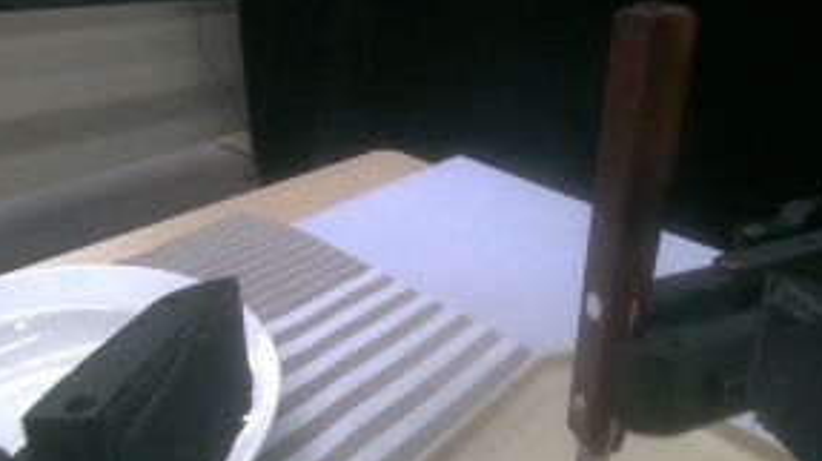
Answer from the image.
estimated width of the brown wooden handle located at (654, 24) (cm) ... 1.4
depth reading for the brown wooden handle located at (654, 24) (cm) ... 10.6
